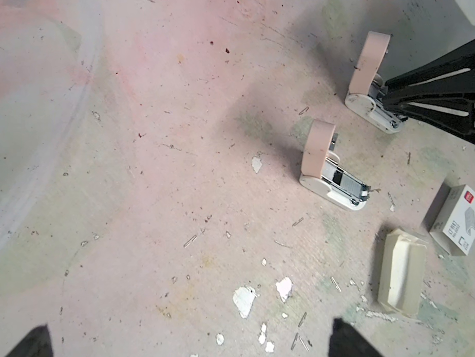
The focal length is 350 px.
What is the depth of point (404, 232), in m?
0.303
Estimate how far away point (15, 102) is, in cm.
25.6
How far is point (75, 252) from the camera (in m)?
0.245
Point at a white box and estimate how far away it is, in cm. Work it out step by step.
Position in the image: (456, 225)
Edges: (445, 250), (474, 191)
Span in pixels = sqrt((474 - 445)**2 + (250 - 191)**2) = 66 px
Real span ~ 6.0 cm
Distance from the camera = focal length * real span / span in pixels = 350 * 6.0 / 66 = 31.8 cm
